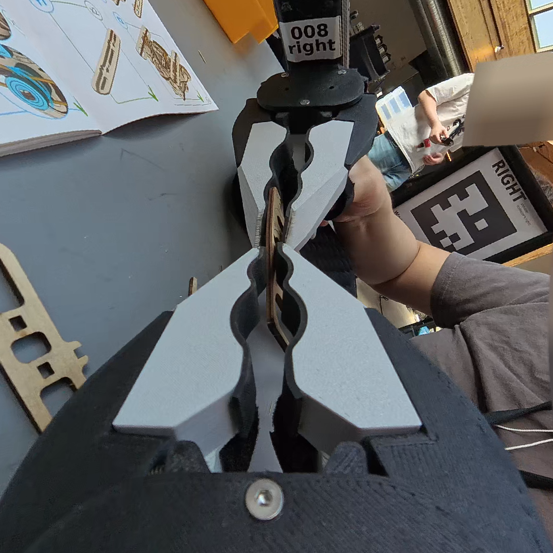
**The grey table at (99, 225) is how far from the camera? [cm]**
13.7 cm.

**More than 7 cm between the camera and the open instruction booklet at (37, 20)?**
Yes.

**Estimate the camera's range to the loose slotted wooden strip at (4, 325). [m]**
0.094 m.

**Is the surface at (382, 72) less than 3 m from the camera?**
Yes.

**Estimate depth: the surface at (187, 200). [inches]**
7.7 in.

